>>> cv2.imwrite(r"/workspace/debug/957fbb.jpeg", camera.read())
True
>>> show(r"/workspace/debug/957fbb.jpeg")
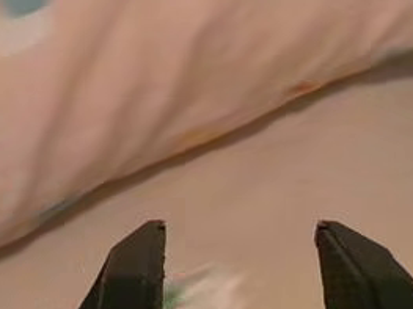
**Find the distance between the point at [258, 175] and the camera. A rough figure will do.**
About 0.39 metres.

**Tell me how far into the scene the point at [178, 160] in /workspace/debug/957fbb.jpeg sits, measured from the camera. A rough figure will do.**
0.39 metres from the camera.

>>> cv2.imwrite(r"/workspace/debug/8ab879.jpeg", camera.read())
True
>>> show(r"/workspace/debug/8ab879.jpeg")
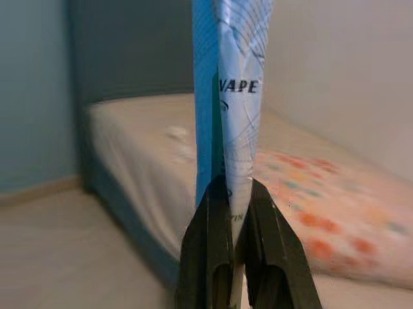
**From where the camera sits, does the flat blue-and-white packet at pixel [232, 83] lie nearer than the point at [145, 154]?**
Yes.

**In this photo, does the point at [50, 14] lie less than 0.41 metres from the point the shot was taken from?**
No.

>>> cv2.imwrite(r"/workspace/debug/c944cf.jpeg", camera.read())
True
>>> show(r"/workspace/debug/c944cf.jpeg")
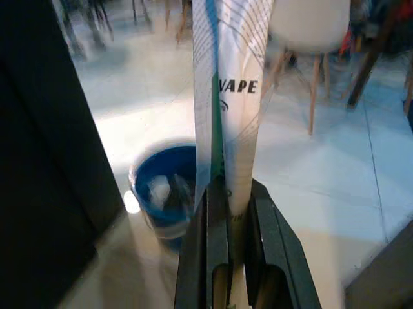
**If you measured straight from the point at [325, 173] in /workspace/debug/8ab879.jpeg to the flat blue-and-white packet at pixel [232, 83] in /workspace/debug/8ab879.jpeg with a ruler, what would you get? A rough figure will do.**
Straight line: 0.66 metres.

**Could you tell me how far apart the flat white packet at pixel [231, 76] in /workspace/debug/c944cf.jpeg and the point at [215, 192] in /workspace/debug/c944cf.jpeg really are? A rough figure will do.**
approx 0.03 metres

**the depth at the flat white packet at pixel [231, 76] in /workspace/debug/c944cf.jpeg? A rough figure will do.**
0.07 metres, roughly.

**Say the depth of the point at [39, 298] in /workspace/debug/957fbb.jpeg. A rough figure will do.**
0.33 metres, roughly.

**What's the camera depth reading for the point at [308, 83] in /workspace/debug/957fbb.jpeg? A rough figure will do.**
About 0.39 metres.

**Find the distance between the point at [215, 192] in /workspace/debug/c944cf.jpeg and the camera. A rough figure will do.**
The camera is 0.08 metres from the point at [215, 192] in /workspace/debug/c944cf.jpeg.

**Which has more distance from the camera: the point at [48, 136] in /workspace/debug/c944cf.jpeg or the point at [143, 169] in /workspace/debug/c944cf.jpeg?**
The point at [143, 169] in /workspace/debug/c944cf.jpeg is the more distant one.

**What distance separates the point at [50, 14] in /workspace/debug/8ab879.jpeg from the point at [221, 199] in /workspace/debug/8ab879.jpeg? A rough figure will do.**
I'd say 1.06 metres.

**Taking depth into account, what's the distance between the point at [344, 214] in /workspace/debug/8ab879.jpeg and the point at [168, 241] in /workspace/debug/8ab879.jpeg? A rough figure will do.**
About 0.45 metres.

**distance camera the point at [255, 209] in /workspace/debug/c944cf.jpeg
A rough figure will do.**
Somewhere near 0.08 metres.

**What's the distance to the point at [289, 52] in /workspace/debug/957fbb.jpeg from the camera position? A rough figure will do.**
0.36 metres.

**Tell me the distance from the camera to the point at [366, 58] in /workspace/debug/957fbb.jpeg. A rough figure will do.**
The camera is 0.40 metres from the point at [366, 58] in /workspace/debug/957fbb.jpeg.

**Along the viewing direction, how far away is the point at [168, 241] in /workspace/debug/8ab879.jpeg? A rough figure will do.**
It's about 0.74 metres away.

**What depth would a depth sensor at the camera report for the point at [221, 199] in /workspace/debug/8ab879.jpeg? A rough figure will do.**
That's 0.07 metres.

